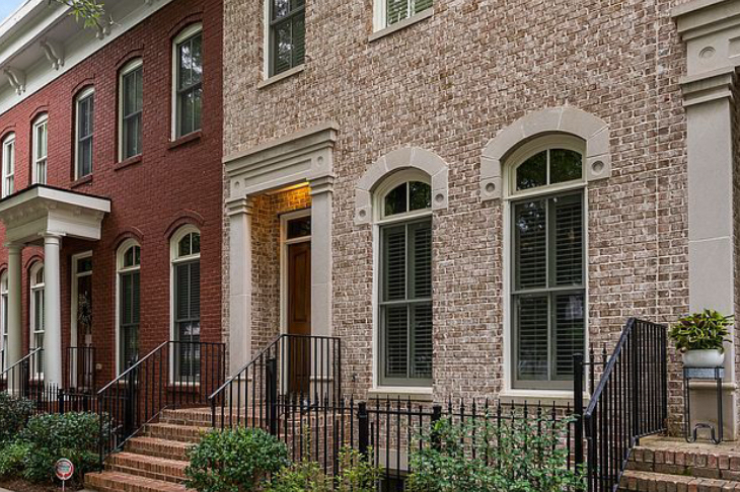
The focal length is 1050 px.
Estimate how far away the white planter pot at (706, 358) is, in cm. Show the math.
Endpoints: (681, 358), (725, 358)
Actual size ≈ 33.3 cm
Apparent size = 725 − 681 = 44 px
Depth = focal length × actual size / apparent size = 1050 × 33.3 / 44 = 794.7 cm
